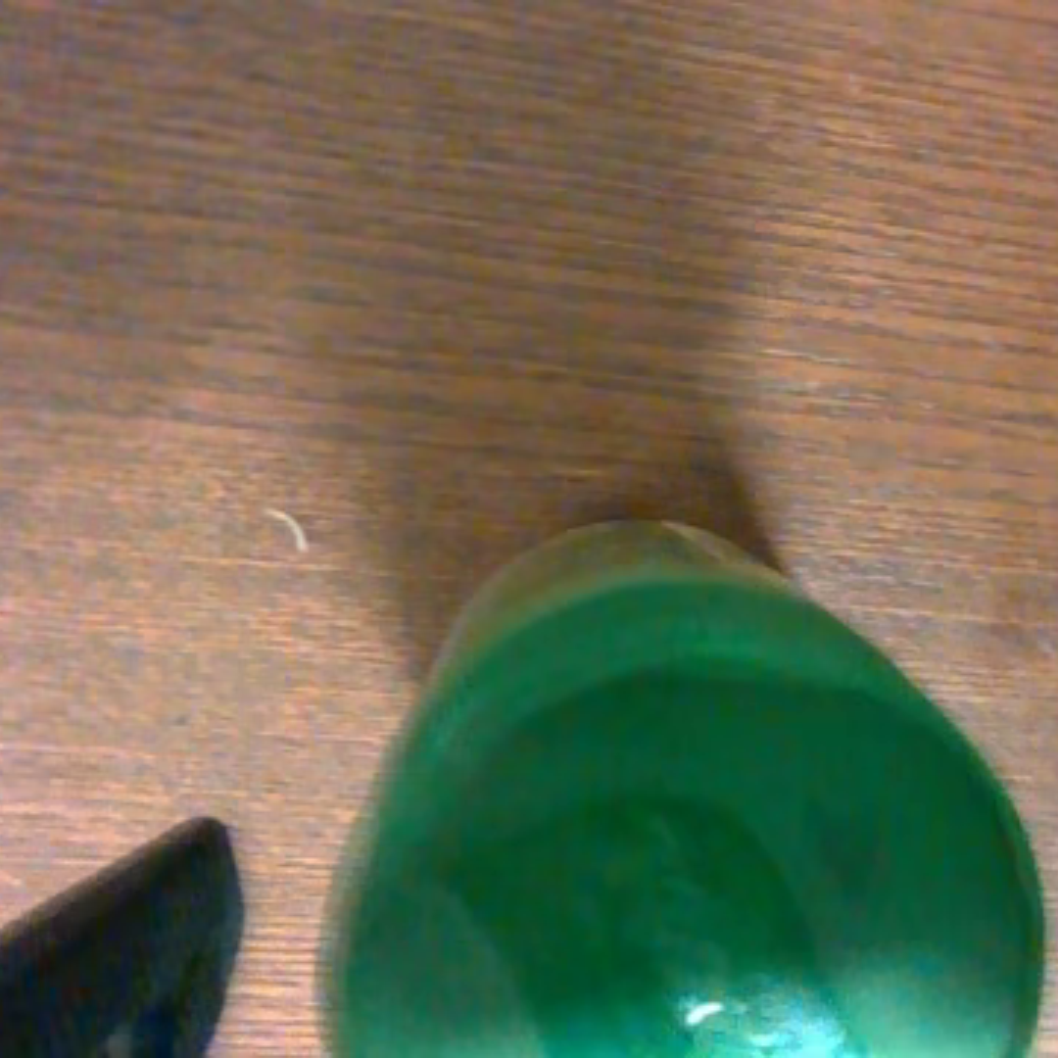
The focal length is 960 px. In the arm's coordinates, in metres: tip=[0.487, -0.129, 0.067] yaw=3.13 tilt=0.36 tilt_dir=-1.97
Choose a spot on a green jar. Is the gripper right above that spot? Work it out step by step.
Green jar: pixel (692, 862)
Going straight down, the gripper lands at: (650, 876)
Gap right in the image ≈ 0.002 m
Gap up in the image ≈ 0.008 m
Image right, in the arm's axes = (cos(yaw), sin(yaw)) = (cos(3.13), sin(3.13)) = (-1.000, 0.012)
Image up, in the arm's axes = (-sin(yaw), cos(yaw)) = (-0.012, -1.000)
Move = gap right × image right + gap up × image up = 0.002 × (-1.000, 0.012) + 0.008 × (-0.012, -1.000) = (-0.002, -0.008) m
Goal = tip + move = (0.487, -0.129) + (-0.002, -0.008) = (0.485, -0.137) m
Distance to move = √((-0.002)² + (-0.008)²) = 0.008 m
Lined up (within 0.02 m)? 0.008 < 0.02, so yes
